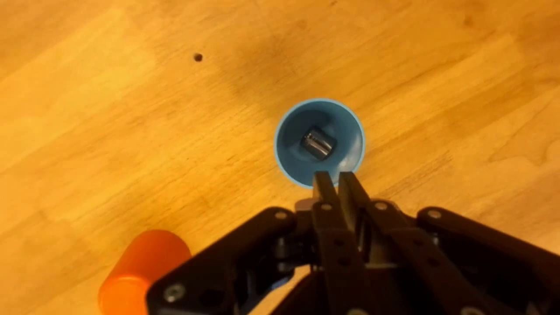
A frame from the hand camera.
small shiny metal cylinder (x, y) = (318, 142)
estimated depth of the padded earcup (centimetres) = Padded earcup not found.
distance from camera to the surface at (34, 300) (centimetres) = 38.7
